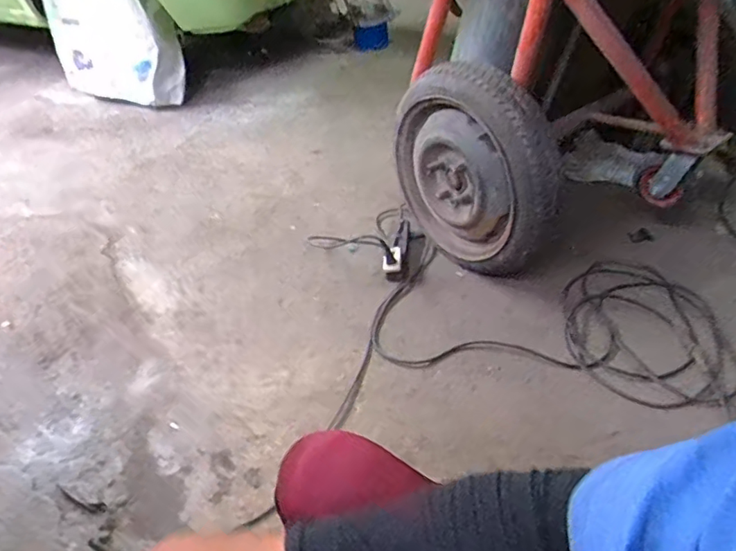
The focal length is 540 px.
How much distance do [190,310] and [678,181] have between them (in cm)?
115.8

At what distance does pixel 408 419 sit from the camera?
1.032m

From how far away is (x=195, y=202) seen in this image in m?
1.655

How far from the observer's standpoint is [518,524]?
382 mm

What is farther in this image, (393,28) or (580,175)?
(393,28)

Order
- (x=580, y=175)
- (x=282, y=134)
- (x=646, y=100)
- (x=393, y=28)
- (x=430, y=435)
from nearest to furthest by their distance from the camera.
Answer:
(x=430, y=435), (x=646, y=100), (x=580, y=175), (x=282, y=134), (x=393, y=28)

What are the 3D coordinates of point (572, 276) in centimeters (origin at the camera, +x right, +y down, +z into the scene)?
(47.8, 0.2, 125.5)

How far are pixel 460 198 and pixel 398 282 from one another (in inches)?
10.04

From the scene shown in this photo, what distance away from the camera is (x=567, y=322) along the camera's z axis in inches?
46.37

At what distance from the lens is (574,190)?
42.28 inches

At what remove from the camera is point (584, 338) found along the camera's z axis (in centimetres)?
114.1

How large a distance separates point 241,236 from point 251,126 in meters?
0.755

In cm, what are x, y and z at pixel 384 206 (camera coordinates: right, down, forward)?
(5.0, -20.2, 157.6)

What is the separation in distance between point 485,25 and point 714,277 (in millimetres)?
772

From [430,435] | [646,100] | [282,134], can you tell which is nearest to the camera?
[430,435]

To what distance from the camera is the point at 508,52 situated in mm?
1284

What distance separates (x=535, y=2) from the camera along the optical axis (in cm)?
108.2

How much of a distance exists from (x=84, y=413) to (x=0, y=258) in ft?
2.162

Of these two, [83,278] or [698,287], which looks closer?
[698,287]

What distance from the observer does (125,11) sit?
197.0 cm

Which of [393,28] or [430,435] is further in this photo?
[393,28]

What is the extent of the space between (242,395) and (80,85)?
6.034 feet

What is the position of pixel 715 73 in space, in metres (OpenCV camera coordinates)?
(0.922, -0.538, 1.428)
